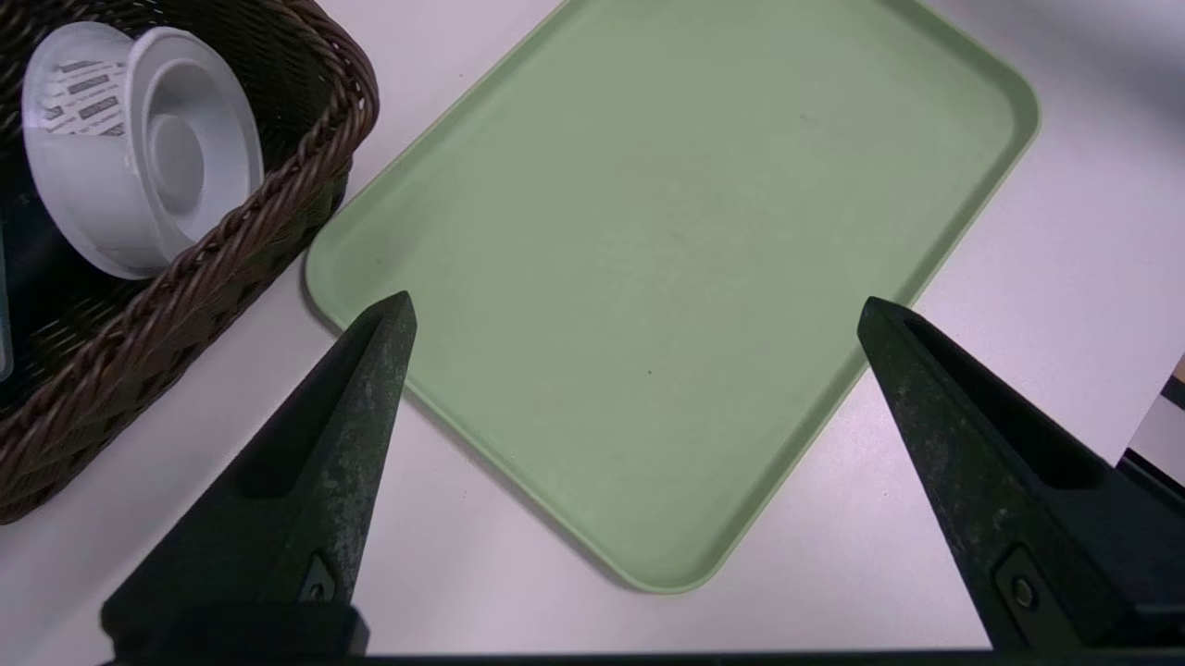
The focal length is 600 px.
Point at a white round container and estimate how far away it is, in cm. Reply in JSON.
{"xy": [139, 158], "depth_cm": 22.2}
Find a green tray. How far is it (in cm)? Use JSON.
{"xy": [667, 231], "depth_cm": 34.0}
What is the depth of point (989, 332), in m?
0.336
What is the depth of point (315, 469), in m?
0.078
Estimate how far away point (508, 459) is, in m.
0.307
